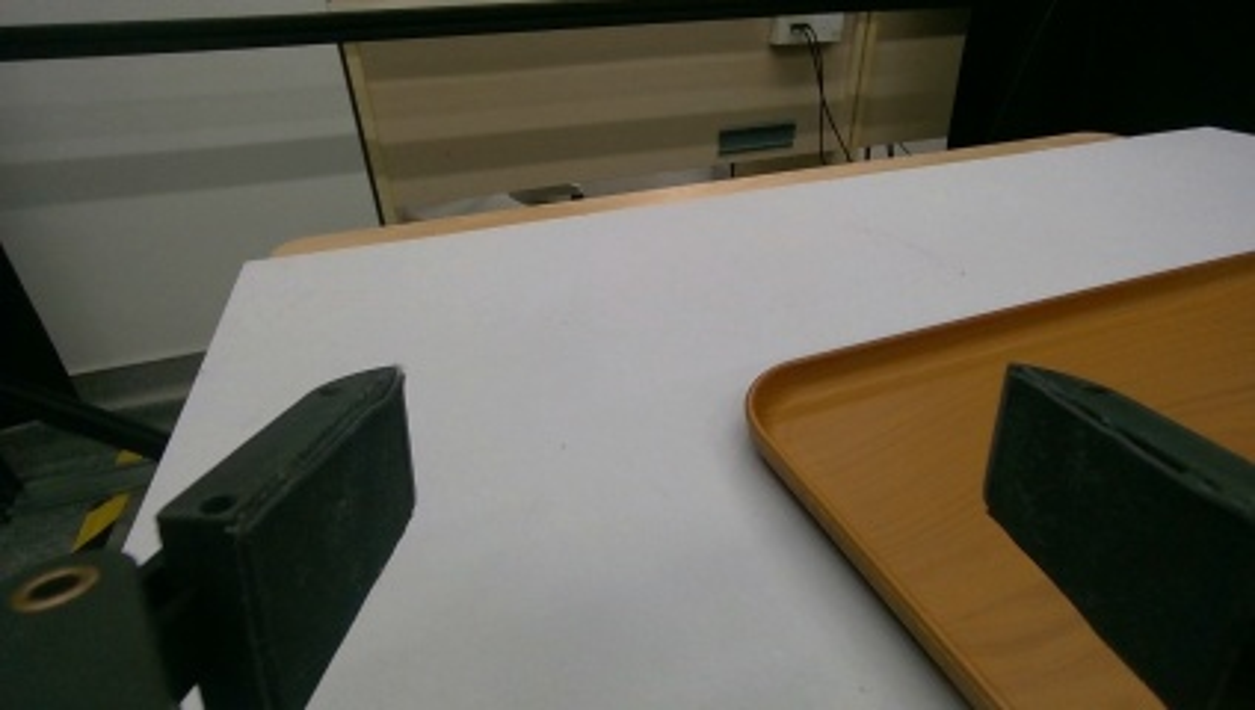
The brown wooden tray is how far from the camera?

22 cm

